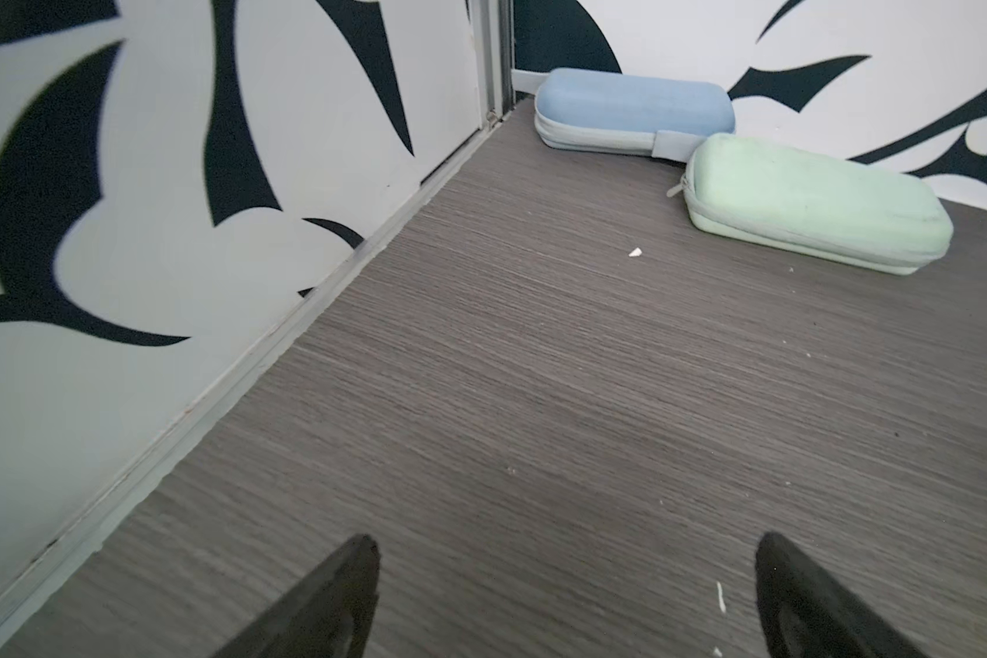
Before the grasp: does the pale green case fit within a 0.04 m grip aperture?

no

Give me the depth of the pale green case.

0.272 m from the camera.

